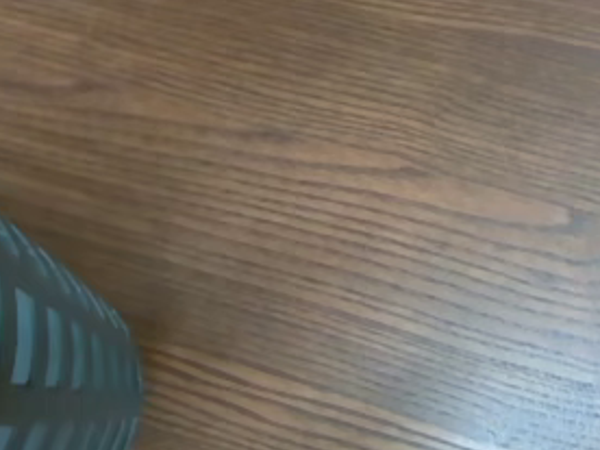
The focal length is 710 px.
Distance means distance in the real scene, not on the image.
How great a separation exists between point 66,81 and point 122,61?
3.4 cm

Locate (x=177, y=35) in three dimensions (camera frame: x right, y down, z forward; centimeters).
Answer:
(-6.9, -10.4, 40.3)

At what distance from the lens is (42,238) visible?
1.239ft

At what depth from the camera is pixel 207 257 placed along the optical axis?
0.367m

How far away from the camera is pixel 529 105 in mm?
373

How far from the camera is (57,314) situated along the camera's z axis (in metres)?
0.204

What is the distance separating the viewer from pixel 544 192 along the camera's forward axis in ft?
1.180

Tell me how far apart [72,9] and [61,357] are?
0.887 ft

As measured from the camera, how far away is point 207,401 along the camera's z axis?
347mm

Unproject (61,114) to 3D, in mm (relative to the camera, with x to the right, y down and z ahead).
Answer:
(-132, -61, 397)

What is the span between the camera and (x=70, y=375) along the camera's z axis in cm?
21.6

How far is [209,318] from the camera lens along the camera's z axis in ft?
1.174

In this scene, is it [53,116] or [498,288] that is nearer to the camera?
[498,288]

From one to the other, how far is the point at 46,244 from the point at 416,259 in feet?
0.638

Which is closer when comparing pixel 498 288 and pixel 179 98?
pixel 498 288

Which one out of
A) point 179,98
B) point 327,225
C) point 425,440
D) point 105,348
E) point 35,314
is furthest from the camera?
point 179,98

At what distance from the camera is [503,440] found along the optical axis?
1.079ft

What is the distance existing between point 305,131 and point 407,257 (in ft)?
0.284

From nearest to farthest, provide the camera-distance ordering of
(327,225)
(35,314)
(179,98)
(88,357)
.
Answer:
(35,314) → (88,357) → (327,225) → (179,98)

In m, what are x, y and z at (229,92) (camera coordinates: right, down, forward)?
(-0.038, -0.071, 0.391)

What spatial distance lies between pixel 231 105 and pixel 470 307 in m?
0.166

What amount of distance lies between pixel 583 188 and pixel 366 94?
12.2 cm

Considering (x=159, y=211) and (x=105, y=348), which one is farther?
(x=159, y=211)
